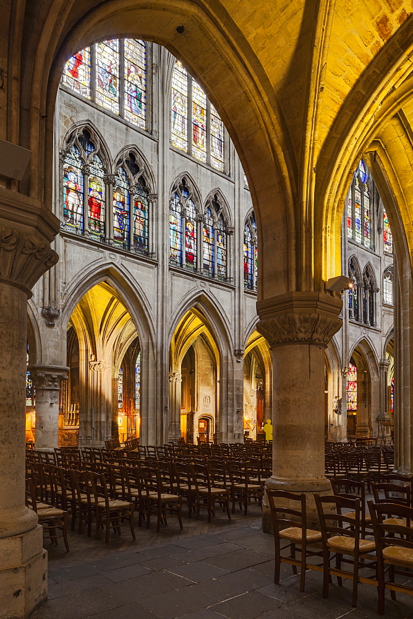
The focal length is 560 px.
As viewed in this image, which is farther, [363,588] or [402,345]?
[402,345]

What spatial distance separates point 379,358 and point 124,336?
53.8ft

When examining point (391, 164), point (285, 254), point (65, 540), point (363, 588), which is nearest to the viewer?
point (363, 588)

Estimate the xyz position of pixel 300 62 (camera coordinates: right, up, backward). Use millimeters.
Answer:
(1399, 3690, -8398)

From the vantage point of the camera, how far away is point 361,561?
599 cm

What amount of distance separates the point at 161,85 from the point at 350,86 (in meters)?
17.4

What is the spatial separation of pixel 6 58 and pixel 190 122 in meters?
21.9

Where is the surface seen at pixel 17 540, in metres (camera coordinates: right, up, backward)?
(-1.56, -1.90, -4.63)

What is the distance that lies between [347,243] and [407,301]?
69.9 ft

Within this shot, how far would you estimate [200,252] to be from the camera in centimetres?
2577

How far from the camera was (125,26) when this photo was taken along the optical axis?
7578mm

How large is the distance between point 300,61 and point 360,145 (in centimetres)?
166

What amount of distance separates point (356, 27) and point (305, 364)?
5035 mm

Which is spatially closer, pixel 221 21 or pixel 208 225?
pixel 221 21

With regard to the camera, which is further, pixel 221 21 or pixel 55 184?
pixel 55 184

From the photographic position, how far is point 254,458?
13695mm

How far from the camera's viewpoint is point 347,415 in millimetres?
38250

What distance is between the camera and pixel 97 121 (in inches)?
853

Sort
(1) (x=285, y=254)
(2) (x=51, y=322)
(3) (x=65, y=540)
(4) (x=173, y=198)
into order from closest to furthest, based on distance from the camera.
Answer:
(3) (x=65, y=540) → (1) (x=285, y=254) → (2) (x=51, y=322) → (4) (x=173, y=198)

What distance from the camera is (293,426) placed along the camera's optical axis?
8.13 meters

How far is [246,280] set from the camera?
1119 inches

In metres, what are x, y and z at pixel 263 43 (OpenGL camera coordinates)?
(0.83, 3.91, -8.28)

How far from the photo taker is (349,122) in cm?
884
